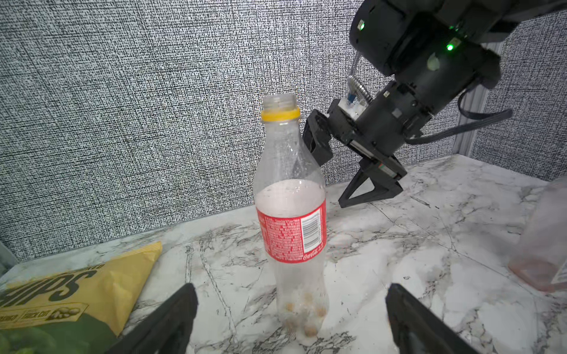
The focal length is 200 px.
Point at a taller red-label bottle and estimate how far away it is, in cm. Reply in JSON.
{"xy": [288, 178], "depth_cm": 14.3}
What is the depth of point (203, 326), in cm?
24.4
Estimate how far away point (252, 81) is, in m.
0.435
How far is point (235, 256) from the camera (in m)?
0.336
